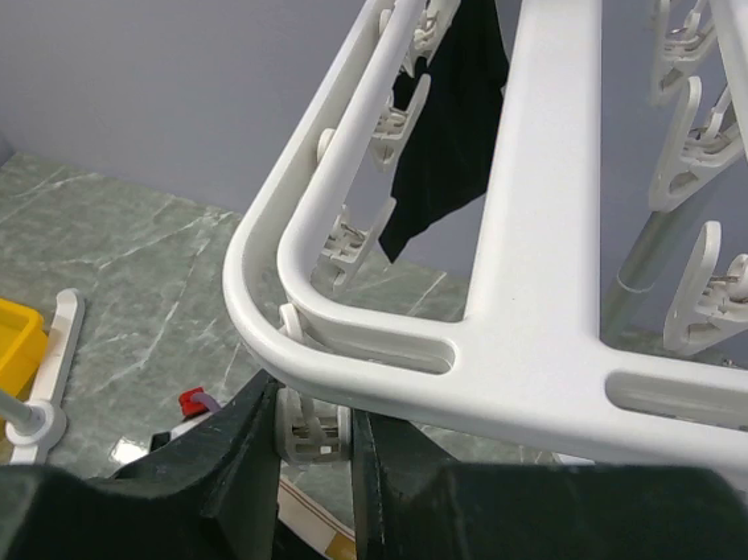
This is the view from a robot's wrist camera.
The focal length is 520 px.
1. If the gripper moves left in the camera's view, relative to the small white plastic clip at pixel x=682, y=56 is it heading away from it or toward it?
Away from it
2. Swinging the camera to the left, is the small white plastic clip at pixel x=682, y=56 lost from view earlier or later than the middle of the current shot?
Earlier
